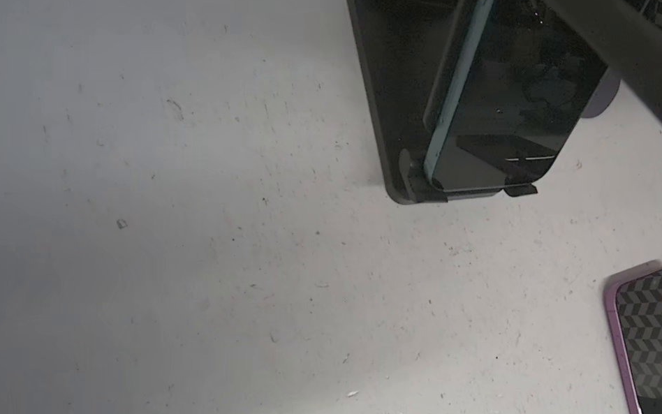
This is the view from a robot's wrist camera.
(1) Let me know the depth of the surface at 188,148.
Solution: 226 mm, roughly.
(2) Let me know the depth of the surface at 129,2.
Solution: 236 mm, roughly.
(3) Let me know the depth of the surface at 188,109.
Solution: 230 mm, roughly.
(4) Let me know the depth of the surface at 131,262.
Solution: 209 mm, roughly.
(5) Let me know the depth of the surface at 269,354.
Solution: 211 mm, roughly.
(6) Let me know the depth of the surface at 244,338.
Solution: 211 mm, roughly.
